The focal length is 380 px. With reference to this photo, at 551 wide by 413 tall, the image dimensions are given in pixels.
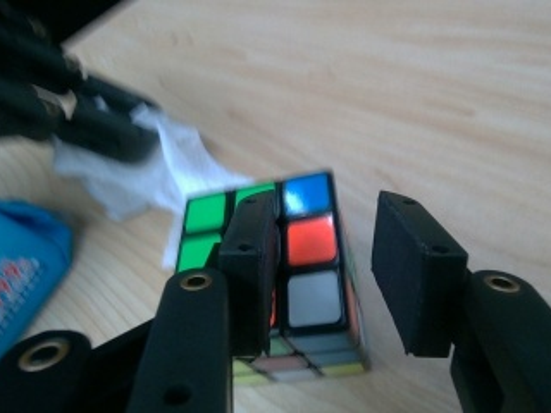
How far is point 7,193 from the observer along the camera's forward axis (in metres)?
0.28

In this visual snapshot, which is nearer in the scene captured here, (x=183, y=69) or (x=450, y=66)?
(x=450, y=66)

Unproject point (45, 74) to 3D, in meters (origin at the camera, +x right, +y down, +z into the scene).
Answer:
(-0.102, -0.059, 0.169)

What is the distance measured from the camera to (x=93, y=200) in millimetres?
247

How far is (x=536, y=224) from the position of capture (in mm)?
152

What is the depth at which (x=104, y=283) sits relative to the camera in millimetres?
203

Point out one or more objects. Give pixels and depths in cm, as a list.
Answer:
- glossy cube [303, 248]: 10.8 cm

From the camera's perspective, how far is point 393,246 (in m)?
0.09

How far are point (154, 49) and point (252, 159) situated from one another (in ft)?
0.65

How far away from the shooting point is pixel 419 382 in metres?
0.13

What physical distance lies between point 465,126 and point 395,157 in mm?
41

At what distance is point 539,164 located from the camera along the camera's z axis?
6.61 inches

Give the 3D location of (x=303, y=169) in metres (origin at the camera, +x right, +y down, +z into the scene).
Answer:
(0.016, -0.021, 0.208)

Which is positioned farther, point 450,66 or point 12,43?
point 450,66

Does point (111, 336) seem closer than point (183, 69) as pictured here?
Yes

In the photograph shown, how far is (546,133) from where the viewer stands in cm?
17.6

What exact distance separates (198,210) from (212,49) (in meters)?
0.24
